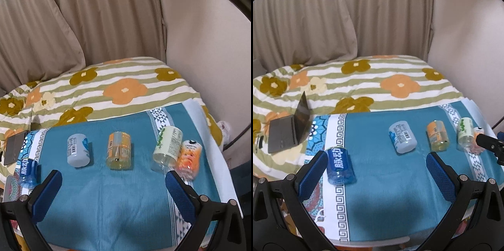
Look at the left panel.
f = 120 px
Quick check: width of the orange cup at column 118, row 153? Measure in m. 0.057
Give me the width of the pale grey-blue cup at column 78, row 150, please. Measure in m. 0.057
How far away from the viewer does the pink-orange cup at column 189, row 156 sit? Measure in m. 0.238
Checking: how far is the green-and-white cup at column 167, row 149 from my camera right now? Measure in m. 0.254
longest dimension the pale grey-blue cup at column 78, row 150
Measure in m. 0.093
